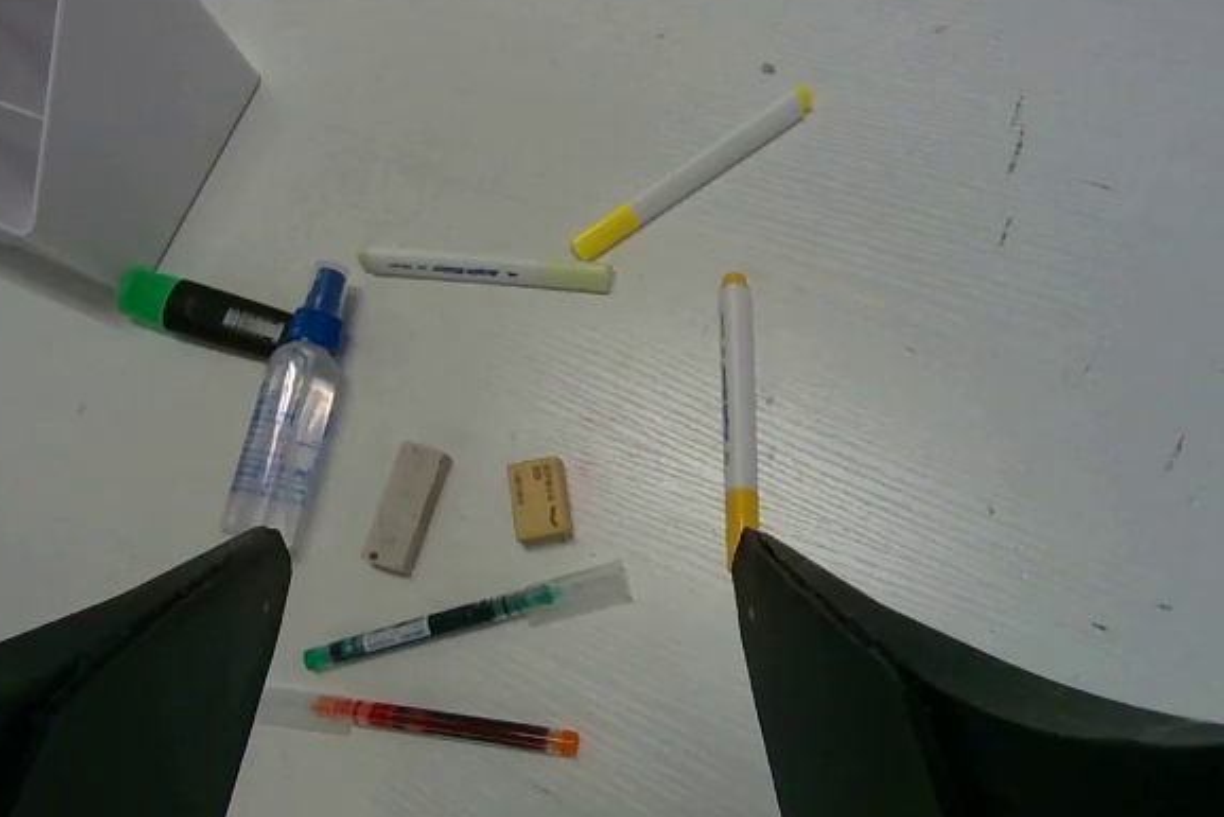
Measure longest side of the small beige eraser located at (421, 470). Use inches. 2.2 inches, roughly.
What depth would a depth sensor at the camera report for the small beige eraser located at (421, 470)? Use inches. Around 14.1 inches.
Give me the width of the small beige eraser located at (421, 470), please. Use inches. I'd estimate 0.9 inches.
